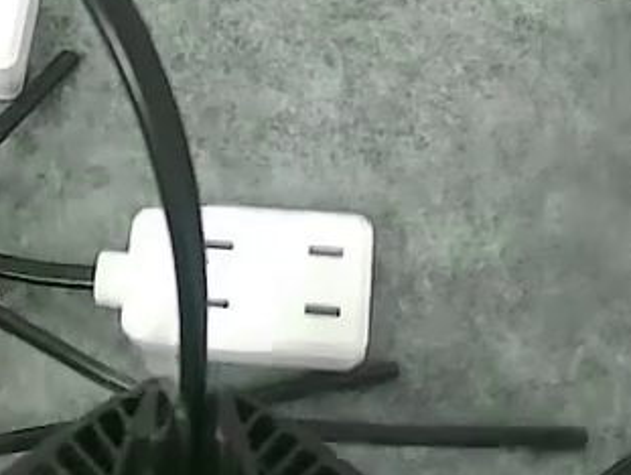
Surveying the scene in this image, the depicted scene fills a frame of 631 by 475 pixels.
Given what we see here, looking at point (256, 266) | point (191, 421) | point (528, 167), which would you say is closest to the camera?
point (191, 421)

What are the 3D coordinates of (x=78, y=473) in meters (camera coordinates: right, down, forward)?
(-0.029, 0.028, 0.108)

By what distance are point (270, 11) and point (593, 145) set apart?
8.0 cm

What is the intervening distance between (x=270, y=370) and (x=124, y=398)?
3.04 inches

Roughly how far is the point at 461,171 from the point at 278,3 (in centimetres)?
5.8

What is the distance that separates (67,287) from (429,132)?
0.289 ft

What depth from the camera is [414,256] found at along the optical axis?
206mm

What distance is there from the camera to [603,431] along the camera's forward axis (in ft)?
0.660

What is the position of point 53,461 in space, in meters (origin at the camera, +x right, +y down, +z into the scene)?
(-0.031, 0.027, 0.106)

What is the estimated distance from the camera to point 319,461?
11.0cm

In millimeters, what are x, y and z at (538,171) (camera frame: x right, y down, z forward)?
(50, -15, 214)

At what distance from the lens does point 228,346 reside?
0.179 meters

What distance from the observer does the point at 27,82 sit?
0.677ft

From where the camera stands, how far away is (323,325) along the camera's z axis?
0.592ft

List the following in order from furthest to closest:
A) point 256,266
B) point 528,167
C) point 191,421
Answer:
point 528,167 > point 256,266 > point 191,421

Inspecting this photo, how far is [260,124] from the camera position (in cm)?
21.0

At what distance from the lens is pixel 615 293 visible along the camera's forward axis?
20.9 cm

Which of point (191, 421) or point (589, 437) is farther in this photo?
point (589, 437)

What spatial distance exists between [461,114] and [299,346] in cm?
7.1

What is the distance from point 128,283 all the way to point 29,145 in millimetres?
45

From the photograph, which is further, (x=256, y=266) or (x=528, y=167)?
(x=528, y=167)

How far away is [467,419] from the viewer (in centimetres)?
19.9

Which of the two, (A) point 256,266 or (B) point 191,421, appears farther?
(A) point 256,266
